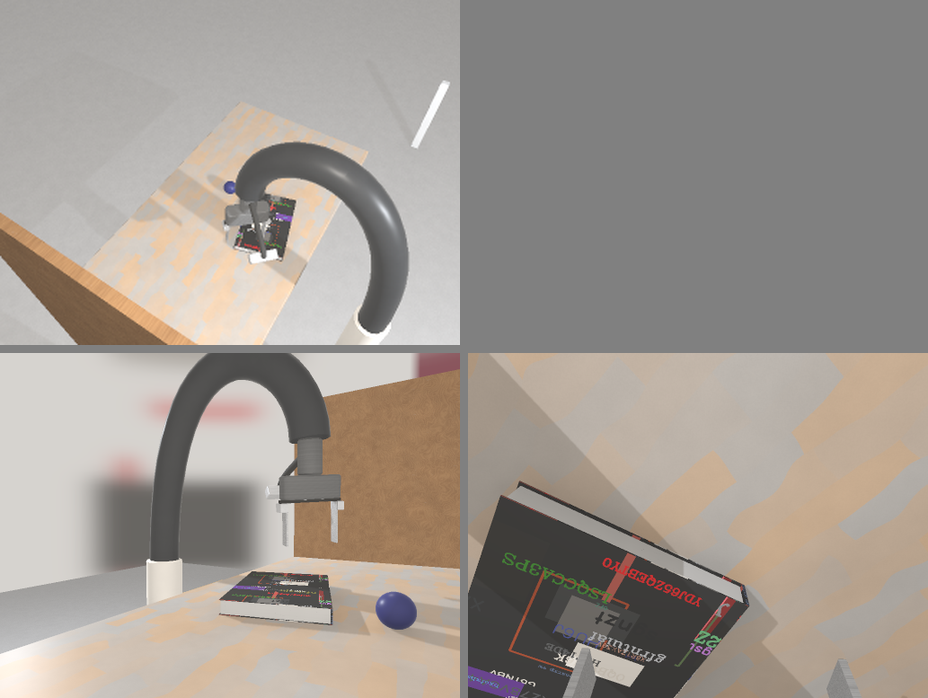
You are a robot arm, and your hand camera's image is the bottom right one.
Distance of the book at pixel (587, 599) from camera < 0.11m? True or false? false
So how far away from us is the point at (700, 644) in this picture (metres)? 0.207m
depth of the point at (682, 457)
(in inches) 6.8in
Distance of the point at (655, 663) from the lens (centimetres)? 21.4cm
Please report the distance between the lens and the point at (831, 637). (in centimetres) 23.6cm
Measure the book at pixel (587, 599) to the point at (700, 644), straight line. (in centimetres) 7.4cm
